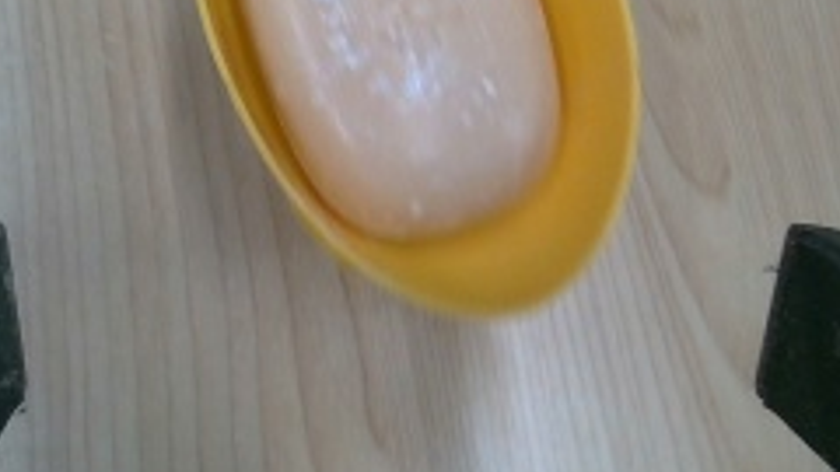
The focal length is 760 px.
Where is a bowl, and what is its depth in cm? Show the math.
Pixel: (491, 270)
Edges: (215, 54), (635, 54)
Size in the image = 635 - 215 = 420 px
Actual size ≈ 7.9 cm
Depth = focal length * actual size / size in the image = 760 * 7.9 / 420 = 14.3 cm
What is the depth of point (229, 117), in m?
0.19
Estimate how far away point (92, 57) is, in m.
0.19
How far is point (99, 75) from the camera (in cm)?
19.2
